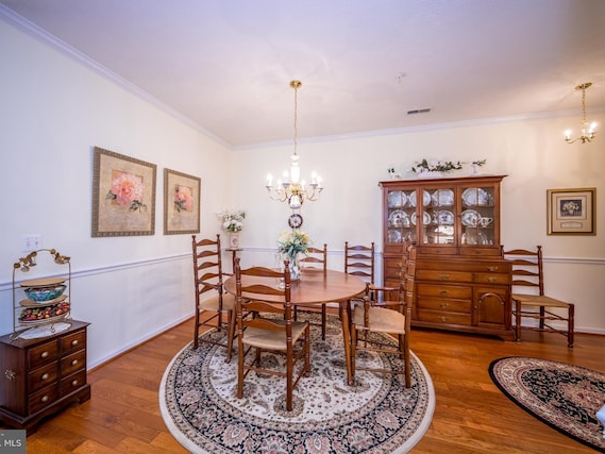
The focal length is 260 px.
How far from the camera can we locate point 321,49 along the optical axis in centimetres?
214

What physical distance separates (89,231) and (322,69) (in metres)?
2.58

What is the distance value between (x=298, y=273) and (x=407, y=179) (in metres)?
2.15

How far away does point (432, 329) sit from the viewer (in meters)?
3.41

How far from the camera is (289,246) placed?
2.47 m

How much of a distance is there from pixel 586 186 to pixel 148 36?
16.3ft

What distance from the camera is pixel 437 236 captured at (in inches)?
140

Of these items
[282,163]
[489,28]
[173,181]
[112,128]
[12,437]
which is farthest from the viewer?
[282,163]

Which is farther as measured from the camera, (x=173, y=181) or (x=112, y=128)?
(x=173, y=181)

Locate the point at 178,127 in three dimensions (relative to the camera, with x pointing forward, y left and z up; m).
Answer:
(3.29, 1.62, 1.29)

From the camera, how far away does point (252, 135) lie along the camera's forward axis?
4.11 meters

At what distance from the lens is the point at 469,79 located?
264 centimetres

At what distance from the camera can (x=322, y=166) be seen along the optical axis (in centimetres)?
424

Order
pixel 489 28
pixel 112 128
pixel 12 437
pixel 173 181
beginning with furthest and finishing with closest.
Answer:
pixel 173 181 > pixel 112 128 > pixel 489 28 > pixel 12 437

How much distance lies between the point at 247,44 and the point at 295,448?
2.85 metres

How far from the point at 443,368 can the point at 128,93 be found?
415cm

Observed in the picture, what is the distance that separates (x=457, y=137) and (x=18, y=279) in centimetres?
491

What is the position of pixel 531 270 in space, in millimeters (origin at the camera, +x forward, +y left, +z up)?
(3511, -2970, -569)

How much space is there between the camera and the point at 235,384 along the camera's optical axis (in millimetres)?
2131

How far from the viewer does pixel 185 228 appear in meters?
3.43

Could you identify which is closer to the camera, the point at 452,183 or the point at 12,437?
the point at 12,437

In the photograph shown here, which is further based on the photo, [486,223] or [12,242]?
[486,223]

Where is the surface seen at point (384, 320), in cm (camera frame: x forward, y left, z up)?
(234, -72, -83)
